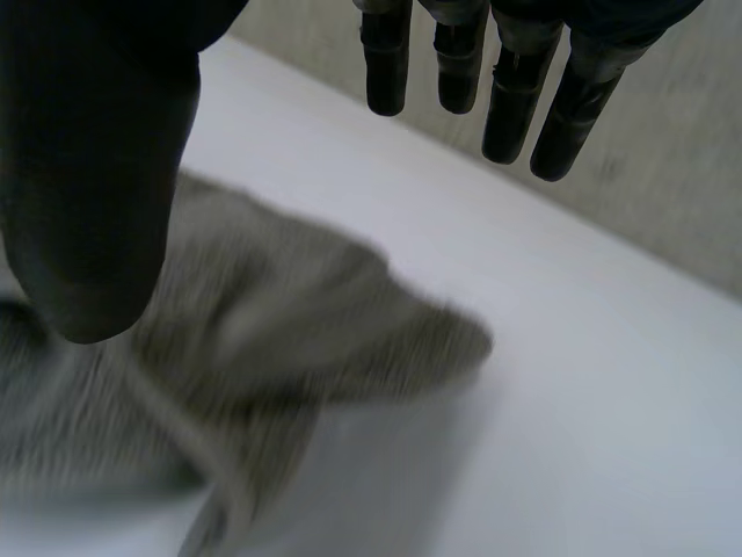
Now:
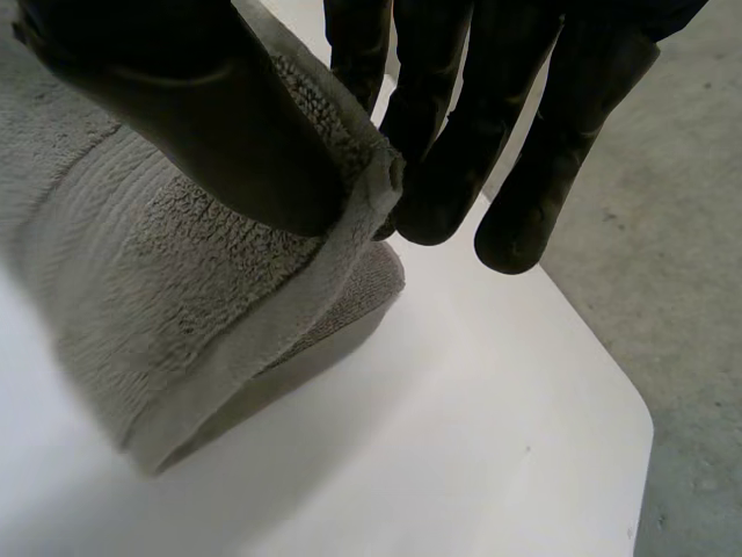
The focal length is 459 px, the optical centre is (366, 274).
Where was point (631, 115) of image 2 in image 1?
out of view
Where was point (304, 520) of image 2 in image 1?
out of view
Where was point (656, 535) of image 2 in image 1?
out of view
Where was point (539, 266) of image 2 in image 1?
[733, 301]
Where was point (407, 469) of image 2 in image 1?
out of view
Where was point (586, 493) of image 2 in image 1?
out of view
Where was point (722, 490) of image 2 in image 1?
out of view
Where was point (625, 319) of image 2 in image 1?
out of view
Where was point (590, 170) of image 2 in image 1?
out of view
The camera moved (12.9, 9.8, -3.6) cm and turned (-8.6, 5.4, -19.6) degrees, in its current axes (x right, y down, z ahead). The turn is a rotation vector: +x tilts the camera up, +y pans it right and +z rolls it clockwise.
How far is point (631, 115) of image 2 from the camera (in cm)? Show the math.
In image 1: out of view, so can't triangulate
Depth ≈ 52.3 cm
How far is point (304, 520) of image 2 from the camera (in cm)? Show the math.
In image 1: out of view, so can't triangulate
Depth ≈ 26.5 cm
